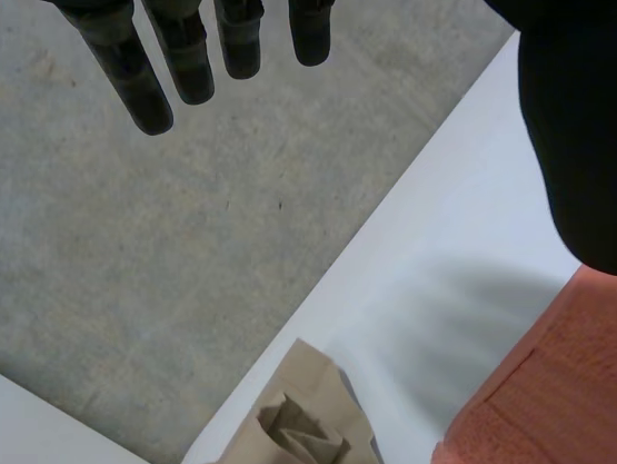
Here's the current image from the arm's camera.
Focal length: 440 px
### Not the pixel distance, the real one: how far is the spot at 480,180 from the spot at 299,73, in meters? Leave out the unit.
0.290

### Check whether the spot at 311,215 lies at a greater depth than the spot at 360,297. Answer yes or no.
Yes

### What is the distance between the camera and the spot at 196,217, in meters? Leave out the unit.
0.541

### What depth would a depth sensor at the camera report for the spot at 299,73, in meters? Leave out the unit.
0.538

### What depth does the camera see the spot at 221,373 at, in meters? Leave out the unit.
0.568

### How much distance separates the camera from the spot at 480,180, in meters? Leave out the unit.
0.343

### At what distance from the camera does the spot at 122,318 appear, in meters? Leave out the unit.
0.544

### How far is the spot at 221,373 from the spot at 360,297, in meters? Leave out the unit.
0.262

